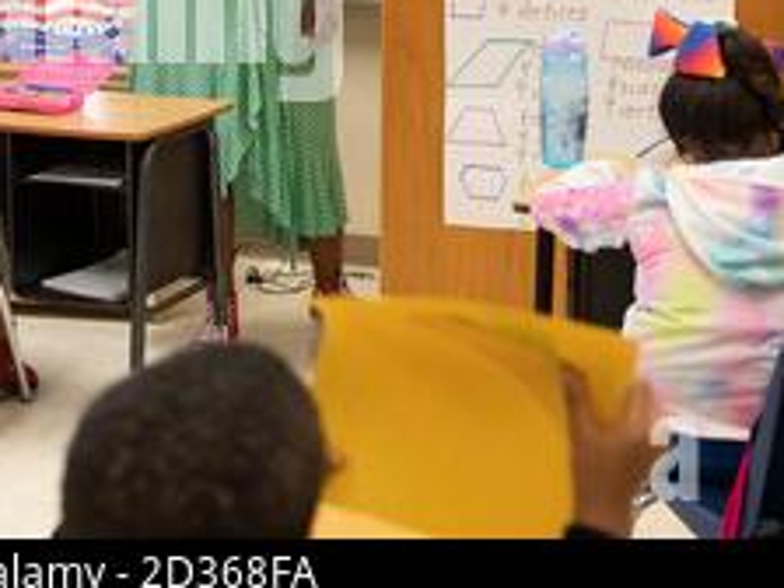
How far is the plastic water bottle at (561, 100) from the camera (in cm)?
377.0
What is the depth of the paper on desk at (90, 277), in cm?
427.3
